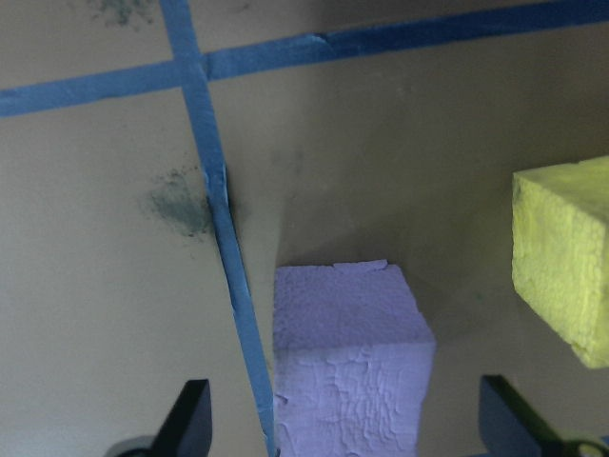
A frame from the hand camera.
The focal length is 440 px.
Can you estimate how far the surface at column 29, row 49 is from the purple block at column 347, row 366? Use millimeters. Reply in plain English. Going straight from the purple block at column 347, row 366 to the surface at column 29, row 49 covers 164 mm.
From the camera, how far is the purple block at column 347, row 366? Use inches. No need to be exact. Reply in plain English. The range from the camera to the purple block at column 347, row 366 is 6 in.
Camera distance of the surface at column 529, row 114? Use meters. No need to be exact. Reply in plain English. In camera coordinates, the surface at column 529, row 114 has a depth of 0.18 m.
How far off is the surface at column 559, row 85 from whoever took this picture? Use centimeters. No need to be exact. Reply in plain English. In camera coordinates, the surface at column 559, row 85 has a depth of 18 cm.
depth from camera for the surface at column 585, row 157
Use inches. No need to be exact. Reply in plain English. The z-distance from the camera to the surface at column 585, row 157 is 7 in.
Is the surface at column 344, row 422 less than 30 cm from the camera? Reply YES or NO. YES
